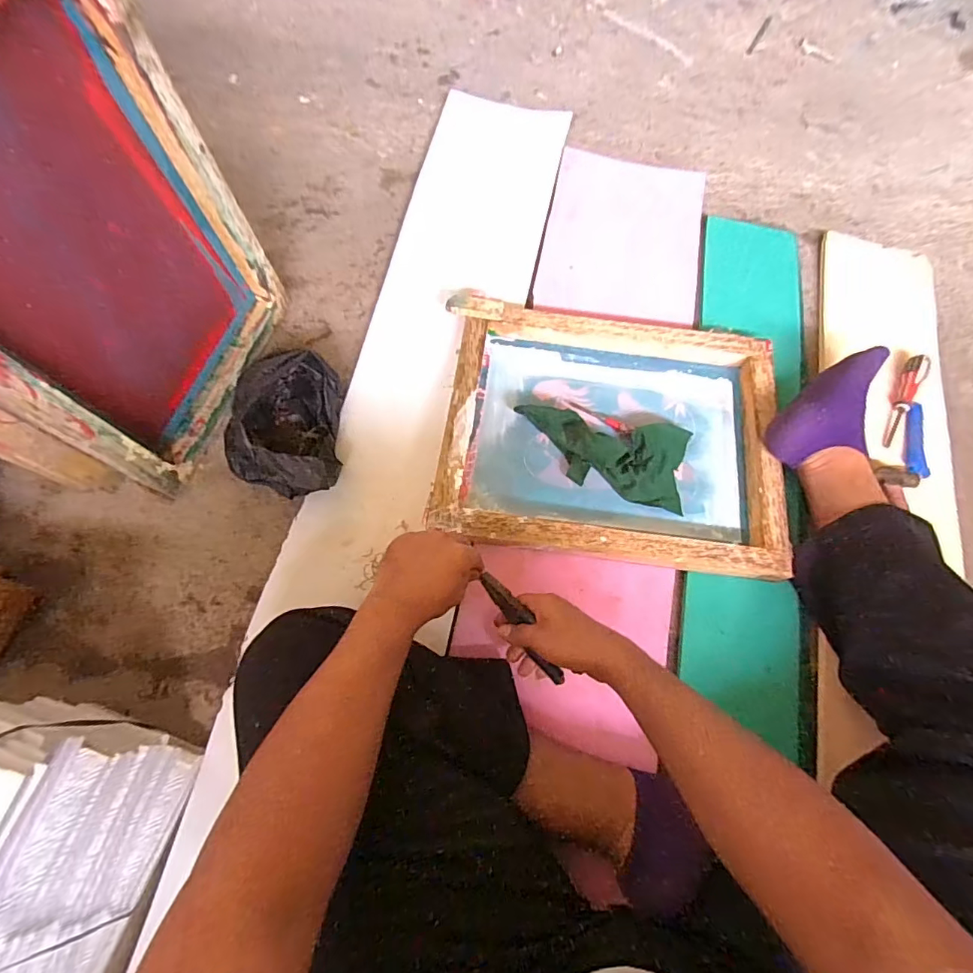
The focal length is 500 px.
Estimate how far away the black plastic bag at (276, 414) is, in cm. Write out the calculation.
Edges: (289, 350), (289, 499)
Actual size ≈ 20.3 cm
Apparent size = 499 − 350 = 149 px
Depth = focal length × actual size ÷ apparent size = 500 × 20.3 ÷ 149 = 68.1 cm
